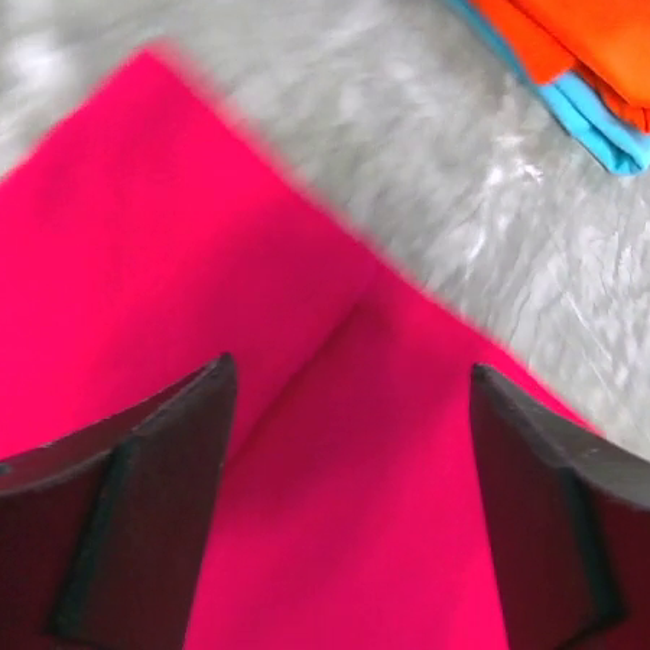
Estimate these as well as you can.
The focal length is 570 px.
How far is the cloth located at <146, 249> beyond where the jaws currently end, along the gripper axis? I'd say 43 millimeters.
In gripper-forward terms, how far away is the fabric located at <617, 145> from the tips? 129 millimeters.
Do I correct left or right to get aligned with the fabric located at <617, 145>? Right!
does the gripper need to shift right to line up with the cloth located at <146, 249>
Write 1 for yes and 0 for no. 0
